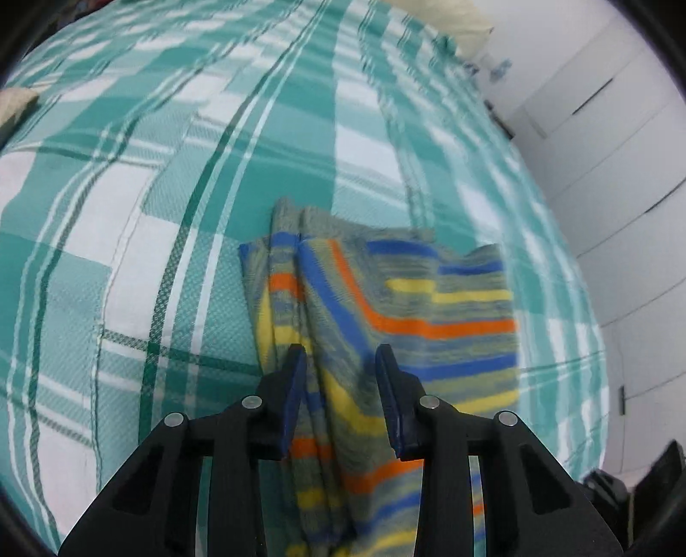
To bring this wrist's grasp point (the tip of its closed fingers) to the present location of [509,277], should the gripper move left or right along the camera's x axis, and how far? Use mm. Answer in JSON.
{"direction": "right", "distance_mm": 259}

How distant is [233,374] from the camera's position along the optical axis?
0.16 m

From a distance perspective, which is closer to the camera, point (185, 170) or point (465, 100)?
point (185, 170)

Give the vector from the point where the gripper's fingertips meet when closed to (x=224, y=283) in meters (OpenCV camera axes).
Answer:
(-0.084, -0.034, 0.049)

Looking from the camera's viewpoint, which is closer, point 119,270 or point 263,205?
point 119,270

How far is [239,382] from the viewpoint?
156 mm

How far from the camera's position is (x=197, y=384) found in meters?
0.14

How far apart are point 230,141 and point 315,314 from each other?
193 mm

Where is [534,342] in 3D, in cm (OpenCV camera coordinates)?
(29.4, 9.1, 31.3)

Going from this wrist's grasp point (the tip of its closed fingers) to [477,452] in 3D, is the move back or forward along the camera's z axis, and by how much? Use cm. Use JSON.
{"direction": "back", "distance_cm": 6.8}

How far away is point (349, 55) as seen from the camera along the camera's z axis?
497mm

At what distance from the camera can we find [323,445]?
142 mm

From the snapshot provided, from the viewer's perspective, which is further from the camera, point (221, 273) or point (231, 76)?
point (231, 76)

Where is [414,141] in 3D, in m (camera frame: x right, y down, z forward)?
(0.125, -0.237, 0.385)

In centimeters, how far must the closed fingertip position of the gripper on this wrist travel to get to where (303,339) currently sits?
3.9

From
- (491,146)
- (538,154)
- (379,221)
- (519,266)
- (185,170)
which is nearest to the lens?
(185,170)

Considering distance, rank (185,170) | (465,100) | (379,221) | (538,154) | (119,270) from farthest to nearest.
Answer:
(538,154), (465,100), (379,221), (185,170), (119,270)

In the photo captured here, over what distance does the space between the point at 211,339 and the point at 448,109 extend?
80.5 cm

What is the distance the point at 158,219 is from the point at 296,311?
0.13 m

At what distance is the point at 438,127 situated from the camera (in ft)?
1.57

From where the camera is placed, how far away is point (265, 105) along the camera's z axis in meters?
0.27

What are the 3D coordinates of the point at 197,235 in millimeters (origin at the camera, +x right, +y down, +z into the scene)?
(-107, -35, 176)

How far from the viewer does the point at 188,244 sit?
0.17 meters

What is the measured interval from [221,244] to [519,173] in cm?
86.7

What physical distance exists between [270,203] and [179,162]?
9.7cm

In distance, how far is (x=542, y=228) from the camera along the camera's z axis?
52.6 centimetres

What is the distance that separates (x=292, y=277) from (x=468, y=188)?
37.4cm
